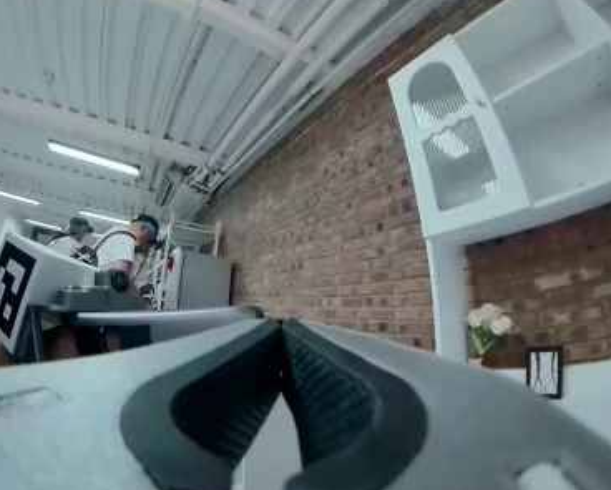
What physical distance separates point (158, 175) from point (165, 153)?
1078mm

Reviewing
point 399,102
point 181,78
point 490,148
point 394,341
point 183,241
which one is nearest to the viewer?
point 490,148

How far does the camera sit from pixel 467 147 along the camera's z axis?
2.094 ft

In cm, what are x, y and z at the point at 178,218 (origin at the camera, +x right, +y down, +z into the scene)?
(-243.5, -44.8, 447.8)

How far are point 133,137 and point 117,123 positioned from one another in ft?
0.98

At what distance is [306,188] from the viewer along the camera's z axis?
5.983 feet

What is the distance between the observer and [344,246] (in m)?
1.46

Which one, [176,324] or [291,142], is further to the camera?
[291,142]

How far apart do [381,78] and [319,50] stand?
57.7 centimetres

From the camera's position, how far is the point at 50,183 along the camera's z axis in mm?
3549

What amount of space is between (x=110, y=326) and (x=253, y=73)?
2.35 m

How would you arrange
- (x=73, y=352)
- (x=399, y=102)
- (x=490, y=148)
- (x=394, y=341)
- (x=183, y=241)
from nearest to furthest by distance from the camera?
1. (x=73, y=352)
2. (x=490, y=148)
3. (x=399, y=102)
4. (x=394, y=341)
5. (x=183, y=241)

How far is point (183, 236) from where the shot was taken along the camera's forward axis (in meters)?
3.18

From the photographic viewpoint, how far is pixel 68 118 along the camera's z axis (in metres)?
1.96

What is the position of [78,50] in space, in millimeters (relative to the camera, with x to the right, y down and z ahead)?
(-2015, -1623, 1285)

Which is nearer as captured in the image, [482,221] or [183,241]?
[482,221]

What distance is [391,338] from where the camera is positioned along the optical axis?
114.2 centimetres

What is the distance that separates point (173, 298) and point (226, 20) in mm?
2300

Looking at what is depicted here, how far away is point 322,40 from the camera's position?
1394 mm

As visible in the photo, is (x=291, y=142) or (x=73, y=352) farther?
(x=291, y=142)

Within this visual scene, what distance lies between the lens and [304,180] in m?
1.86

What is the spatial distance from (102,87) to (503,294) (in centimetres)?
337.4

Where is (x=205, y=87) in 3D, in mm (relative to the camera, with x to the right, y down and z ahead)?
(-953, -1475, 1967)
